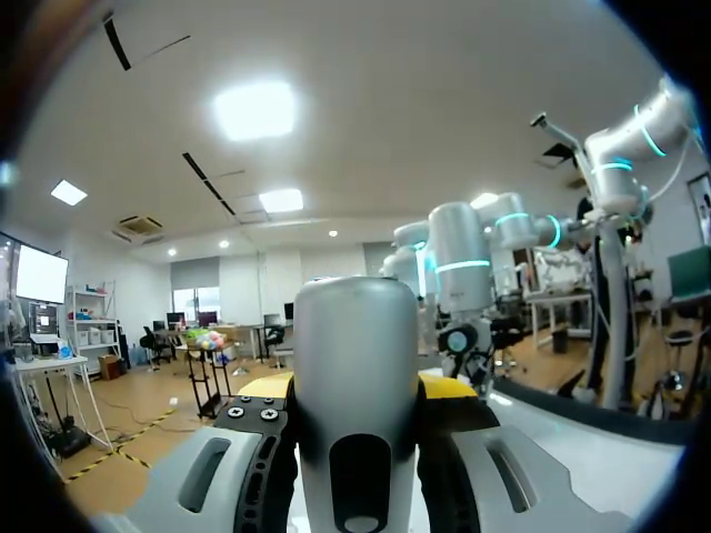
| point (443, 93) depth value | 1.50 meters. |
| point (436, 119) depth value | 1.87 meters. |
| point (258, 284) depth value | 5.04 meters. |
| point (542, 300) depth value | 2.53 meters. |
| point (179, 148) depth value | 1.52 meters. |
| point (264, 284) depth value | 5.07 meters. |
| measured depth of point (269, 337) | 4.28 meters. |
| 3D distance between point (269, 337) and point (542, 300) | 4.73 meters. |
